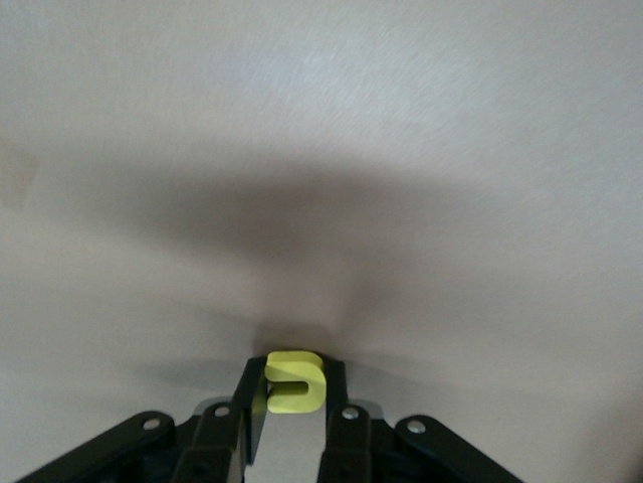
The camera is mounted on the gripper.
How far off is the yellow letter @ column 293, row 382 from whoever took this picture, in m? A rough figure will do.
I'd estimate 0.16 metres.
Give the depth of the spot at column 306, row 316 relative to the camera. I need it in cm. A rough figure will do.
Its depth is about 16 centimetres.
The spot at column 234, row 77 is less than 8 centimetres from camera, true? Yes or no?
no
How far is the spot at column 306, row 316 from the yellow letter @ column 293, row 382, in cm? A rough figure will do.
It comes to 3 centimetres.
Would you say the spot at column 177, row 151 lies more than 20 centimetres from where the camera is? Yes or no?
no
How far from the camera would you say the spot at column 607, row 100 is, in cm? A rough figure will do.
It's roughly 13 centimetres from the lens.
